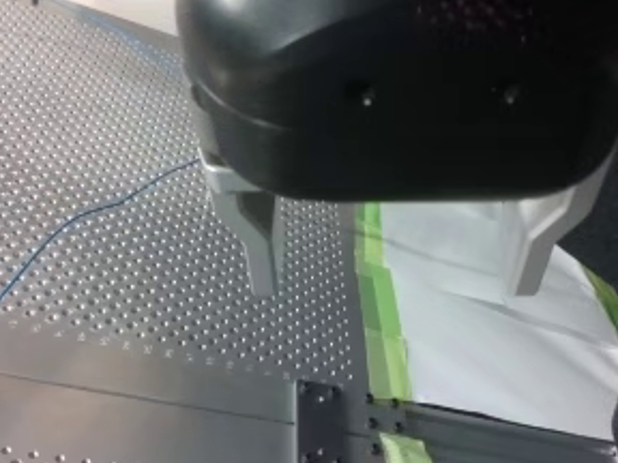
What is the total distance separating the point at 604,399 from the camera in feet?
2.665

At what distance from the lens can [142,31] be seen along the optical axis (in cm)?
111.3

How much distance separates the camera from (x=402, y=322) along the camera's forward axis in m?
0.790

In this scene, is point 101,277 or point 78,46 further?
point 78,46

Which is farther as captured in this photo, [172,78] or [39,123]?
[172,78]

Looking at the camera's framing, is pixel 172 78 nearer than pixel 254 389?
No

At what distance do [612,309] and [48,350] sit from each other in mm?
804

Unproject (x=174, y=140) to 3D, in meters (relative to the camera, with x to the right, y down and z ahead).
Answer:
(-0.184, -0.125, 0.914)

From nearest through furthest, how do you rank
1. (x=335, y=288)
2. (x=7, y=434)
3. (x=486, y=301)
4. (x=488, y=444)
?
1. (x=7, y=434)
2. (x=488, y=444)
3. (x=335, y=288)
4. (x=486, y=301)

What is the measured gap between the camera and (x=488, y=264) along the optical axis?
0.961 metres

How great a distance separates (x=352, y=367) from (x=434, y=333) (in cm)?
14.4

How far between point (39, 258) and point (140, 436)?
0.748ft

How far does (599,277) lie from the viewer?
100.4 cm

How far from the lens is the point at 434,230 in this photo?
97.9 centimetres

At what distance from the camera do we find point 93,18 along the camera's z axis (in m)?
1.086

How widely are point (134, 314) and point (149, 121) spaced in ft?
1.174

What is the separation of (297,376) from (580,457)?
34.4 centimetres

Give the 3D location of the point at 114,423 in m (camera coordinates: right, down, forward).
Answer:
(-0.160, 0.159, 0.543)

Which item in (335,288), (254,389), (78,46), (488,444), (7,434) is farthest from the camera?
(78,46)

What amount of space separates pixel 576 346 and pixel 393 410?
0.352 m

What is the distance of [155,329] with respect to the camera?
0.650m

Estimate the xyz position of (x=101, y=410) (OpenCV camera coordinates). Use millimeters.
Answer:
(-172, 149, 547)

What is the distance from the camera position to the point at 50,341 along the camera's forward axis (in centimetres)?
58.0
